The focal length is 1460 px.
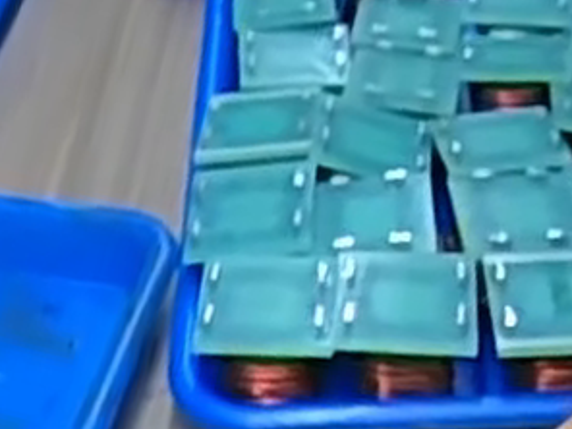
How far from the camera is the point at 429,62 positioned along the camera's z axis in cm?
60.9

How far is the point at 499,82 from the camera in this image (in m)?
0.597

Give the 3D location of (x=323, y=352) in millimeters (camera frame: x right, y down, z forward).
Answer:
(12, 45, 482)

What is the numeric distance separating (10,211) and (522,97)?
0.211 meters

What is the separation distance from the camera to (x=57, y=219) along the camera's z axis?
57.9cm

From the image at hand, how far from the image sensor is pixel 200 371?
19.18 inches

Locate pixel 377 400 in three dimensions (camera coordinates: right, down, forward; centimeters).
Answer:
(3.0, 6.1, 48.1)

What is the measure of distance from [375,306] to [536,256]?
59mm

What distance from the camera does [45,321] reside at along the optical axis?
562 mm

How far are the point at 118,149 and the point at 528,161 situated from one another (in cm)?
25.9

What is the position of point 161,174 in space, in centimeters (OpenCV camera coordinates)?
(-6.4, -2.0, 74.4)

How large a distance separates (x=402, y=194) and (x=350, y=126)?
4.7 centimetres

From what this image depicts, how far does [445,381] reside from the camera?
0.483 meters

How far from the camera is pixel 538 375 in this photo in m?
0.481

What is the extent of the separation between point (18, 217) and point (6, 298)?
0.034 meters

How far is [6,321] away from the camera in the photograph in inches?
22.23

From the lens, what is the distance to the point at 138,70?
753mm

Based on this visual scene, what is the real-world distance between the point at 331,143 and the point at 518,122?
3.05 inches
